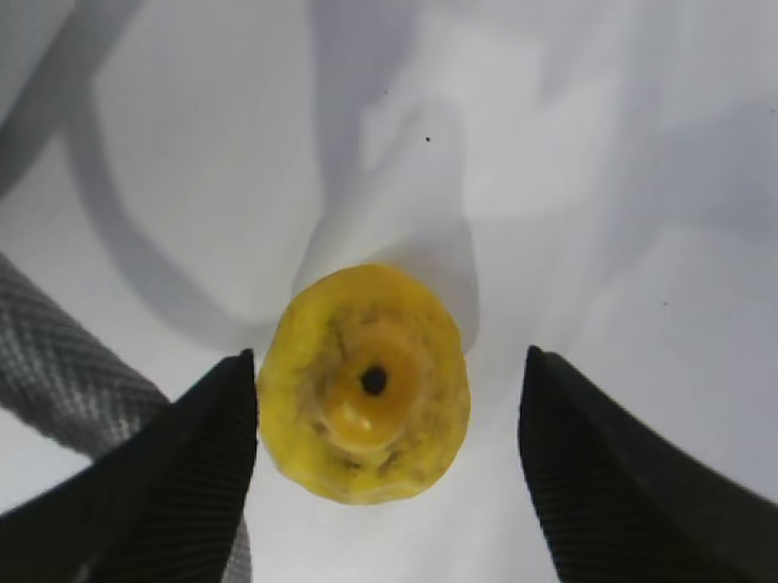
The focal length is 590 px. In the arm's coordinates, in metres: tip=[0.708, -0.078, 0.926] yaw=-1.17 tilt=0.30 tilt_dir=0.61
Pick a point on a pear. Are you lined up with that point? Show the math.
Pear: at (365, 383)
Spot straight below the gripper: (390, 356)
Gap right in the picture ≈ -0.007 m
Gap up in the picture ≈ -0.006 m
Picture right, in the arm's axes = (cos(yaw), sin(yaw)) = (cos(-1.17), sin(-1.17)) = (0.390, -0.921)
Picture up, in the arm's axes = (-sin(yaw), cos(yaw)) = (0.921, 0.390)
Move = gap right * picture right + gap up * picture up = -0.007 * (0.390, -0.921) + (-0.006) * (0.921, 0.390) = (-0.008, 0.004) m
Goal = tip + move = (0.708, -0.078) + (-0.008, 0.004) = (0.700, -0.074) m
Distance to move = sqrt((-0.008)^2 + 0.004^2) = 0.009 m
Lined up (within 0.02 m)? 0.009 < 0.02, so yes
